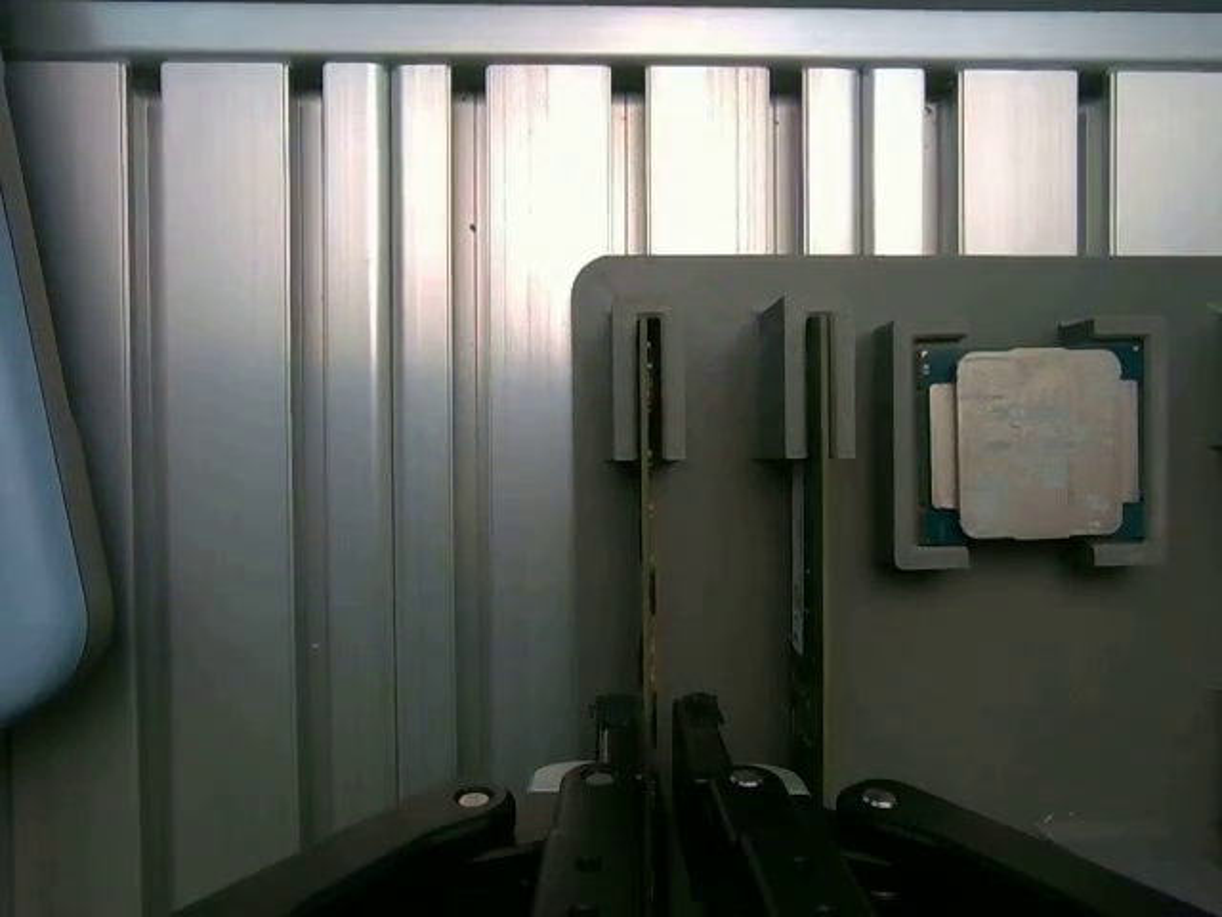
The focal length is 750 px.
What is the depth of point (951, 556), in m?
0.172
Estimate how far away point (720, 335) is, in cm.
18.2
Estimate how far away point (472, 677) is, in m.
0.188
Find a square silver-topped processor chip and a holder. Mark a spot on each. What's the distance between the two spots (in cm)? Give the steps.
Square silver-topped processor chip: pixel (1043, 444), depth ≈ 17.0 cm
Holder: pixel (726, 591), depth ≈ 18.2 cm
Gap in the image plane ≈ 7.9 cm
Depth gap = 18.2 - 17.0 = 1.2 cm
Distance = √(gap in the image plane² + depth gap²) = √(7.9² + 1.2²) = 8.0 cm
